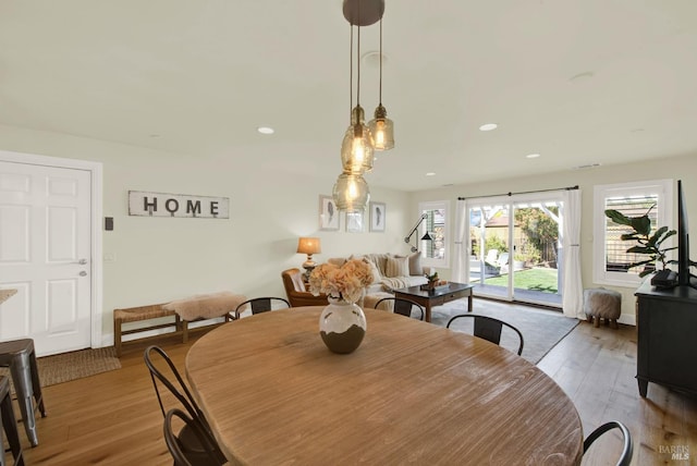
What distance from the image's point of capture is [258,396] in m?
1.05

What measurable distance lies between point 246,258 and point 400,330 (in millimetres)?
3357

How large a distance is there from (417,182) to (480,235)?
1.81 m

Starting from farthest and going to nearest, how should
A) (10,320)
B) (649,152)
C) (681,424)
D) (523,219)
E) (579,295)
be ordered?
(523,219) > (579,295) > (649,152) > (10,320) > (681,424)

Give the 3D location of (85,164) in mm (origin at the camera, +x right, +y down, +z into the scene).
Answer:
(-3000, -776, 3344)

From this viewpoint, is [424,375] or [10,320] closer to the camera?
[424,375]

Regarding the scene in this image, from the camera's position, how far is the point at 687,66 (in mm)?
1901

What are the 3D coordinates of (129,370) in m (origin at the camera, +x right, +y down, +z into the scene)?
(-2.17, 1.36, 2.90)

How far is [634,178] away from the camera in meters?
4.41

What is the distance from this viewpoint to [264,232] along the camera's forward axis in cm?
477

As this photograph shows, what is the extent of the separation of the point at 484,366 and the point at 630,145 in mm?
3948

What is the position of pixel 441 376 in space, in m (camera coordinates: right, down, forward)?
(0.39, 0.60, 1.22)

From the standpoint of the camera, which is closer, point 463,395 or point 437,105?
point 463,395

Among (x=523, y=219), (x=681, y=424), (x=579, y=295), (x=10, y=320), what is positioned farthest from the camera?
(x=523, y=219)

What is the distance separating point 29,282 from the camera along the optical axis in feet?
10.2

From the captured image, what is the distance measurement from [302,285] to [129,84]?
296cm

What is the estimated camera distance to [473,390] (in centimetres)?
111

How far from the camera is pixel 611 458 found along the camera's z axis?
1.78 metres

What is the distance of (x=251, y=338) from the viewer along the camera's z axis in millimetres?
1666

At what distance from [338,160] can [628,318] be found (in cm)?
499

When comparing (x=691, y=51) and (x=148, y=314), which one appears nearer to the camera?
(x=691, y=51)

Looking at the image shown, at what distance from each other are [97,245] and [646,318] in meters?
5.52

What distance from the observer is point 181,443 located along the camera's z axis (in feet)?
4.20
